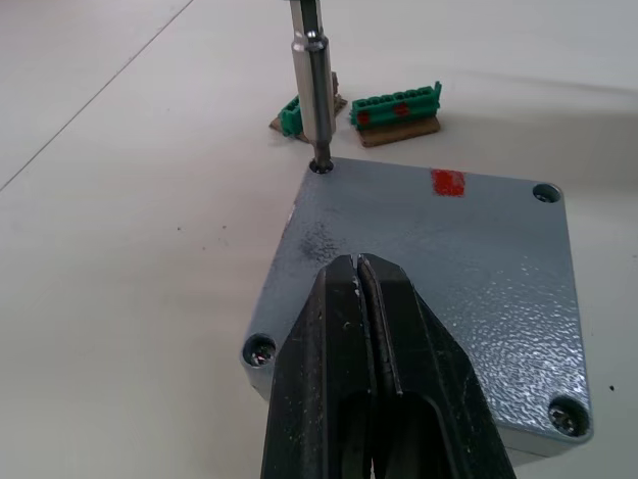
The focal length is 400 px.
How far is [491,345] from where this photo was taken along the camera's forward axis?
91mm

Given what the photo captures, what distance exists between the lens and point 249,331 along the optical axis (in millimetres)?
96

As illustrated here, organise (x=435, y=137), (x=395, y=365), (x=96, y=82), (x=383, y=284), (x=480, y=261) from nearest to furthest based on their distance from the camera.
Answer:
(x=395, y=365)
(x=383, y=284)
(x=480, y=261)
(x=435, y=137)
(x=96, y=82)

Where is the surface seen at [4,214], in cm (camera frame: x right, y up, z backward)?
(-16.4, 1.3, -20.5)

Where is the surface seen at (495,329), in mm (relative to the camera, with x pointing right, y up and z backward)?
(41, -21, -92)

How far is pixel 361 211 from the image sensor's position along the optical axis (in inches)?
4.56

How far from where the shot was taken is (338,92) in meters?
0.243

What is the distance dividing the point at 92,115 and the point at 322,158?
7.80 inches

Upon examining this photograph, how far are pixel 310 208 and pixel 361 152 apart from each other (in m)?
0.101

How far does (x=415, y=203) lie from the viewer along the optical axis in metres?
0.119

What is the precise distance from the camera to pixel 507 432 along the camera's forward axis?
3.27 inches

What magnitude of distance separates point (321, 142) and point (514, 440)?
0.286 ft

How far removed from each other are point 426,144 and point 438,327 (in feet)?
0.517

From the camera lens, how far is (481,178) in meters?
0.123

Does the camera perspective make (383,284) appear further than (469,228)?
No

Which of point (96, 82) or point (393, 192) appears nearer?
point (393, 192)

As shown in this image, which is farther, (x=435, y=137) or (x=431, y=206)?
(x=435, y=137)

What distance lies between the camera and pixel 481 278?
102 mm

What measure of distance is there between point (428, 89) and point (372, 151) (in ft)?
0.145

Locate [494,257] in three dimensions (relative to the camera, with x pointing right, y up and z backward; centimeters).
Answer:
(4.7, -0.5, -10.7)

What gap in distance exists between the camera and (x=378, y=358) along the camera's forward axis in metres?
0.066

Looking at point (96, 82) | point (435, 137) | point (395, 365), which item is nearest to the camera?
point (395, 365)
